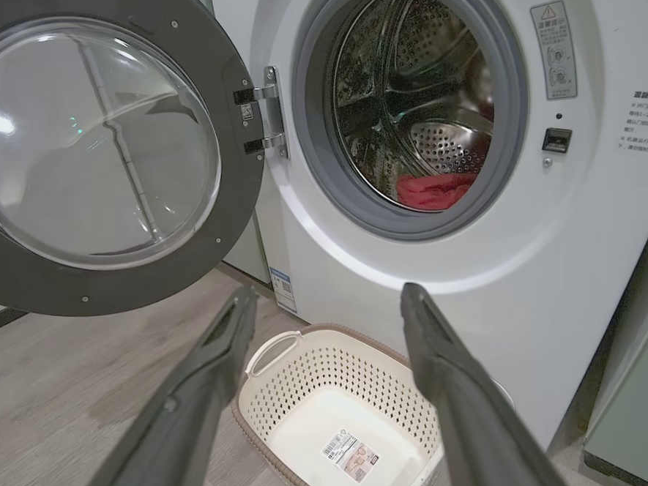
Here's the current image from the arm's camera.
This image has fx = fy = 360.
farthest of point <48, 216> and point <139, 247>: point <139, 247>
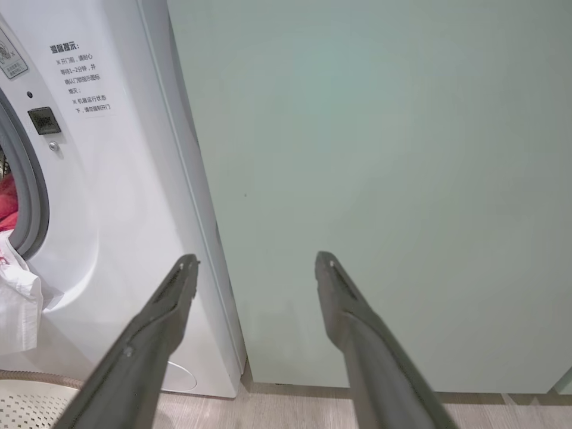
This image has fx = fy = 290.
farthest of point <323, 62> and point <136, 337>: point <323, 62>
